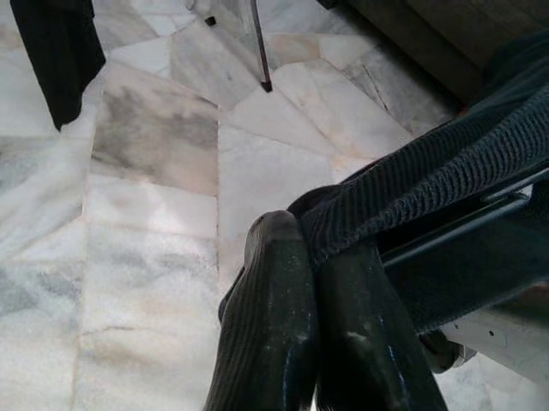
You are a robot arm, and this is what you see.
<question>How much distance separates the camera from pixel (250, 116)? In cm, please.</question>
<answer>98.7 cm</answer>
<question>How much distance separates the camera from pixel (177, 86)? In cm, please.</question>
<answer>96.6 cm</answer>
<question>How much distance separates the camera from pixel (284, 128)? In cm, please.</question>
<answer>100.0 cm</answer>
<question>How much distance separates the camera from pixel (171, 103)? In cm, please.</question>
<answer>94.1 cm</answer>
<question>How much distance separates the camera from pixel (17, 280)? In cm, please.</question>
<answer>68.6 cm</answer>
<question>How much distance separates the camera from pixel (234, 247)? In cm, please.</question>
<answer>82.8 cm</answer>
